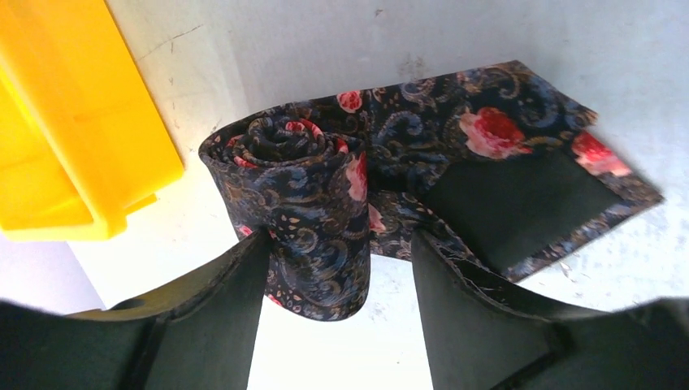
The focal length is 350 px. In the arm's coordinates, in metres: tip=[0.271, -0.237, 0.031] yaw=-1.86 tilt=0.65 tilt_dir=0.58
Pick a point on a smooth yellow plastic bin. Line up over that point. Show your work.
Smooth yellow plastic bin: pixel (89, 158)
Spot straight below the gripper: (341, 237)
Gap right in the image ≈ -0.126 m
Gap up in the image ≈ 0.023 m
Image right, in the arm's axes = (cos(yaw), sin(yaw)) = (cos(-1.86), sin(-1.86)) = (-0.285, -0.958)
Image up, in the arm's axes = (-sin(yaw), cos(yaw)) = (0.958, -0.285)
Move = gap right * image right + gap up * image up = -0.126 * (-0.285, -0.958) + 0.023 * (0.958, -0.285) = (0.058, 0.114) m
New position = tip + move = (0.271, -0.237) + (0.058, 0.114) = (0.329, -0.123) m
Length of the move = sqrt(0.058^2 + 0.114^2) = 0.128 m
Lined up before moving (within 0.02 m)? 0.128 >= 0.02, so no
